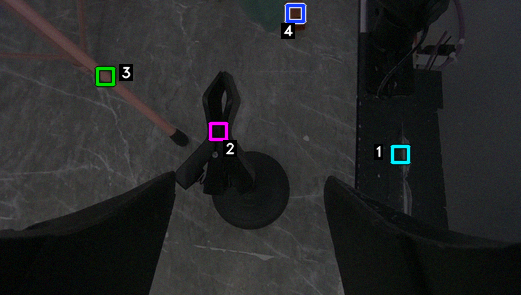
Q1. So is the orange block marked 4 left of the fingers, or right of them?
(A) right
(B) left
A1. A

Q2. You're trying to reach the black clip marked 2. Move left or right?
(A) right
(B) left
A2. B

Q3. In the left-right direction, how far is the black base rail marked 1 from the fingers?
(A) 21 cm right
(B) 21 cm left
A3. A

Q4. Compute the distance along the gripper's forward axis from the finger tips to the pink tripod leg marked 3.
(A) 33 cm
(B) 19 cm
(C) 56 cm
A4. B

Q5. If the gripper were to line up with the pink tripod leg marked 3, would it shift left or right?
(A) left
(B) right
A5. A

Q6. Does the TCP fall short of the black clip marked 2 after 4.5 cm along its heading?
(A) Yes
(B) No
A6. B

